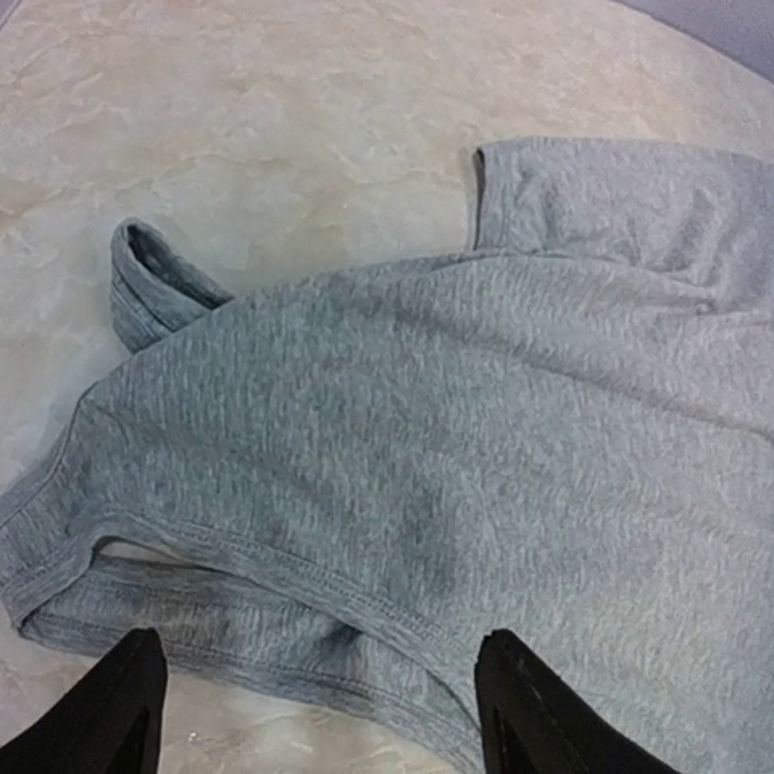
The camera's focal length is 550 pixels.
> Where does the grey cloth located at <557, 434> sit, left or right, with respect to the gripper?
right
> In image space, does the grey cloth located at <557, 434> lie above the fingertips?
yes
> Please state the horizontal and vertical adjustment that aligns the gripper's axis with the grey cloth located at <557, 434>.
right by 0.100 m, down by 0.026 m
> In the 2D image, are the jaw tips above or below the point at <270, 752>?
above
